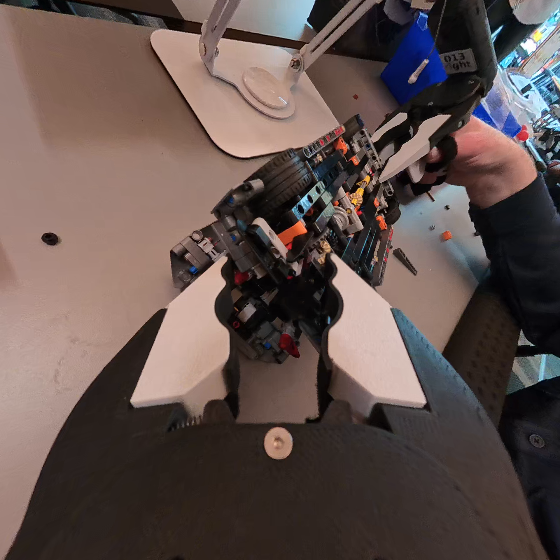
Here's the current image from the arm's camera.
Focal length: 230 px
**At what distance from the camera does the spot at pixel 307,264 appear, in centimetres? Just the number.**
13.7

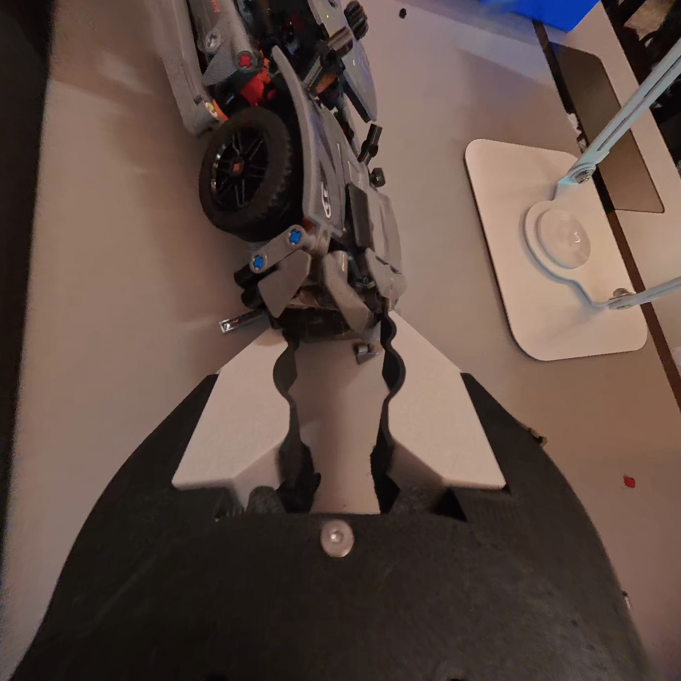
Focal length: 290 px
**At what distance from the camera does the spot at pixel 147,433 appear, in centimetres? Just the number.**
15.7

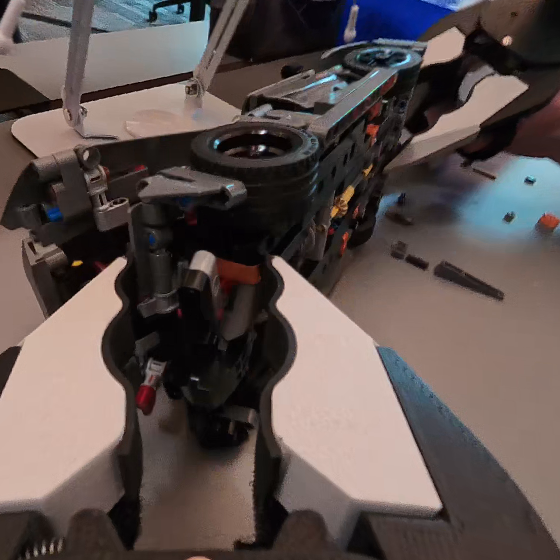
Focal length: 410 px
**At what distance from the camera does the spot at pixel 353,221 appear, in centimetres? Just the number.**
27.5

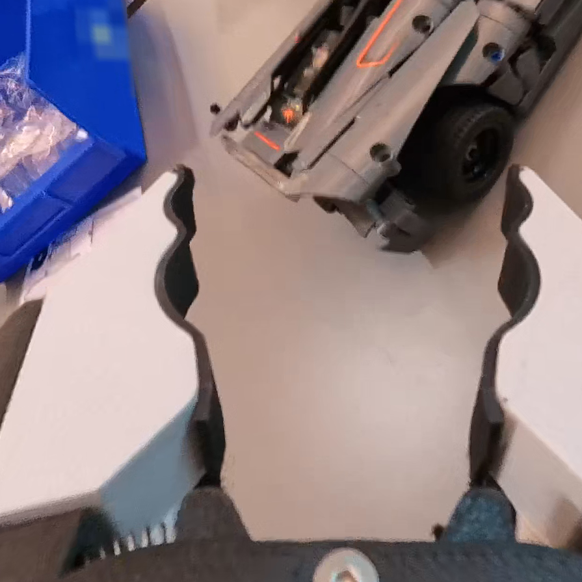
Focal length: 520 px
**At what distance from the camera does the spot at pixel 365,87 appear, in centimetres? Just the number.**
20.1

